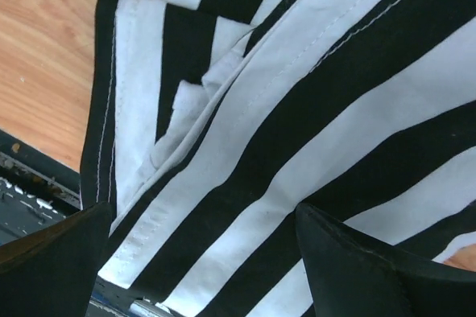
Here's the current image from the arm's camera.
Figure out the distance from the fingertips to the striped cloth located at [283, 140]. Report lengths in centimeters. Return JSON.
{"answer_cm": 5.3}
